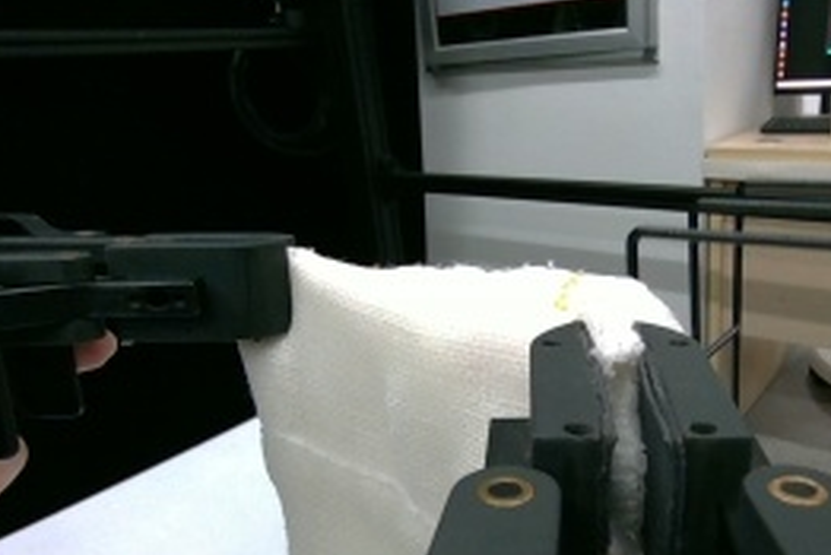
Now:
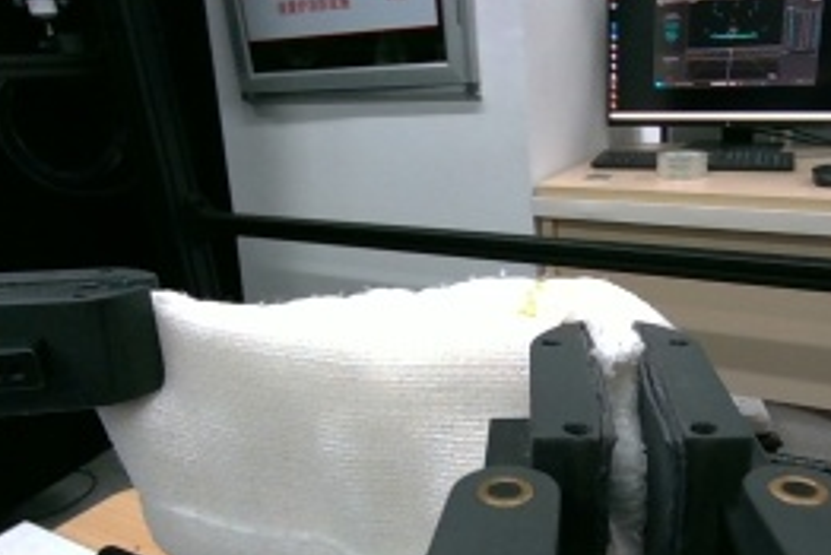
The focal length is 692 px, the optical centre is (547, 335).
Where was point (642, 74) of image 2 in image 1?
[813, 41]
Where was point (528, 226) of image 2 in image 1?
[698, 185]
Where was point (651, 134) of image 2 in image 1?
[813, 106]
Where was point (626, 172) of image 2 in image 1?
[797, 137]
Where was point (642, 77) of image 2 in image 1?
[813, 44]
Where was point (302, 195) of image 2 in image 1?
[481, 156]
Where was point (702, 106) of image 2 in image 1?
out of view
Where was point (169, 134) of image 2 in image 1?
[370, 99]
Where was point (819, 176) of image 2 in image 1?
out of view
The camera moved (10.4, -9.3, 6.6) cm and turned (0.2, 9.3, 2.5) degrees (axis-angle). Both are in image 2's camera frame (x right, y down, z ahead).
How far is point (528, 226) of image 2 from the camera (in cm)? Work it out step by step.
Match in image 1: (698, 185)
Lens distortion: small
Corrected for the turn = (698, 185) rotated by (-0.2, -9.3, -2.5) degrees = (577, 187)
Disparity in x = 577 - 528 = 49 px
Pixels from centre = 577 - 547 = 30 px
Depth = (focal length * move right - pixels from centre * move ahead) / disparity = (692 * 10.4 - 30 * 6.6) / 49 = (7196.8 - 198) / 49 = 6998.8 / 49 = 142.8 cm
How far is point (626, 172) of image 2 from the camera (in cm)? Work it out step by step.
Match in image 1: (797, 137)
Lens distortion: small
Corrected for the turn = (797, 137) rotated by (-0.2, -9.3, -2.5) degrees = (668, 140)
Disparity in x = 668 - 626 = 42 px
Pixels from centre = 668 - 547 = 121 px
Depth = (focal length * move right - pixels from centre * move ahead) / disparity = (692 * 10.4 - 121 * 6.6) / 42 = (7196.8 - 798.6) / 42 = 6398.2 / 42 = 152.3 cm
